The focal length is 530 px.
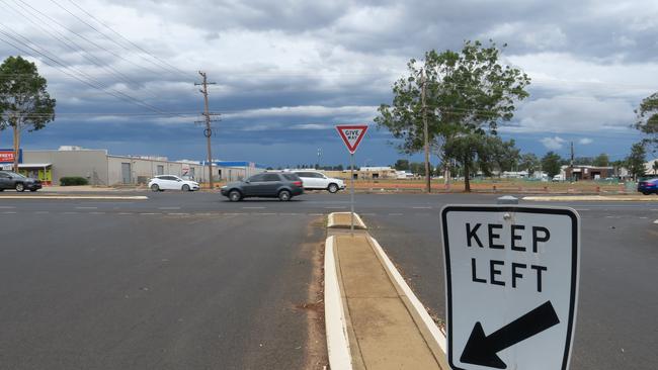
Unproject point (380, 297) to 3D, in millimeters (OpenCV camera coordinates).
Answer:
(635, 1403, 6598)

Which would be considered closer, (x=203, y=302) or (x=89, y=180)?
(x=203, y=302)

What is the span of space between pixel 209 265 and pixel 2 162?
2660 inches

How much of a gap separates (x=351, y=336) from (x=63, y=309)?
3.49 meters

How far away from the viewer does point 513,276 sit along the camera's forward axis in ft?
6.47

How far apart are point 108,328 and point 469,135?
40.2 metres

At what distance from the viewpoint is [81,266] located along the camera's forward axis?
895cm

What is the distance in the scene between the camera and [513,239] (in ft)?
6.36

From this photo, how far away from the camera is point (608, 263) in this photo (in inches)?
381

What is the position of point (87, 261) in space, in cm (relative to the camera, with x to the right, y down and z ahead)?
(-430, 136, 945)

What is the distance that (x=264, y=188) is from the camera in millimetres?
28406

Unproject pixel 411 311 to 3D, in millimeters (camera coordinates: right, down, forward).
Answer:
(909, 1400, 5852)

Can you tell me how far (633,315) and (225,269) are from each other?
5.85m

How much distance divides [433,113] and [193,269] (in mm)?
37930

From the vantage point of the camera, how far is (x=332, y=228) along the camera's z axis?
14430 mm

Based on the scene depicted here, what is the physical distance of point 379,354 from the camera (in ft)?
15.1

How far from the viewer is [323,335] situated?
210 inches

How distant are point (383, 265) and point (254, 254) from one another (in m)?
2.87

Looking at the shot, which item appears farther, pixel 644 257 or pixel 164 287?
pixel 644 257

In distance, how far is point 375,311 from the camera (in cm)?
595

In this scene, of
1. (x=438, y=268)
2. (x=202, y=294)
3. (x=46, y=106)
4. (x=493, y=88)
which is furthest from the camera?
(x=46, y=106)

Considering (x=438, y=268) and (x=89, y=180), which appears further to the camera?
(x=89, y=180)

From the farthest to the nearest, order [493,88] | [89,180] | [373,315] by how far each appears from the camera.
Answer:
[89,180], [493,88], [373,315]
